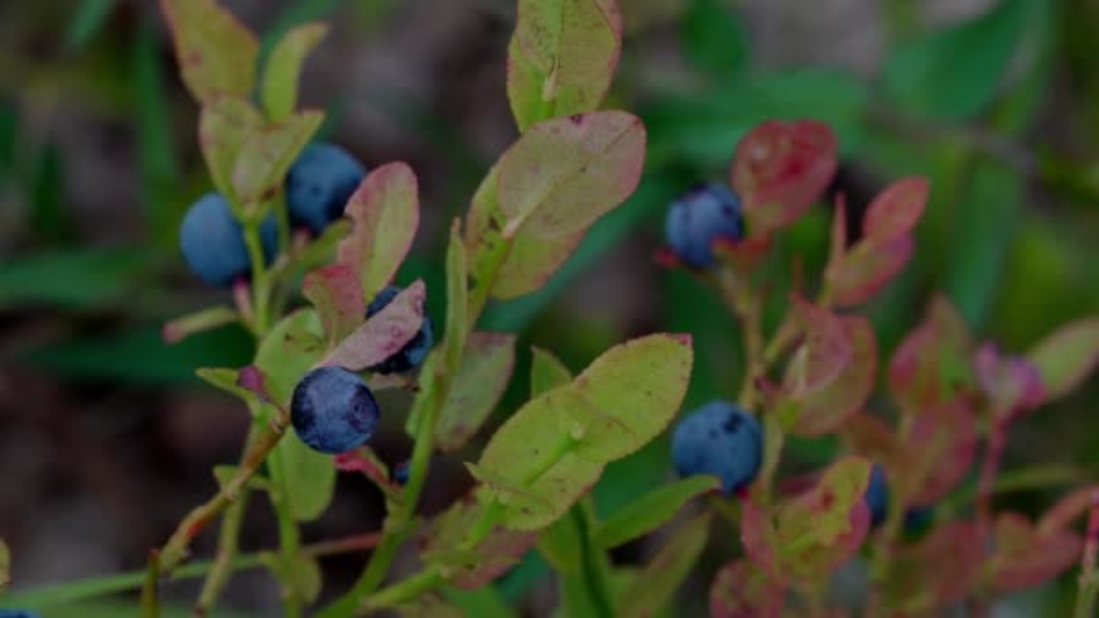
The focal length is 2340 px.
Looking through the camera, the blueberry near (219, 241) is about 0.208 meters away.
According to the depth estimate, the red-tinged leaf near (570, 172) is 0.175 meters from the camera.
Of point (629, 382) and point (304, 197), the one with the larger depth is point (304, 197).
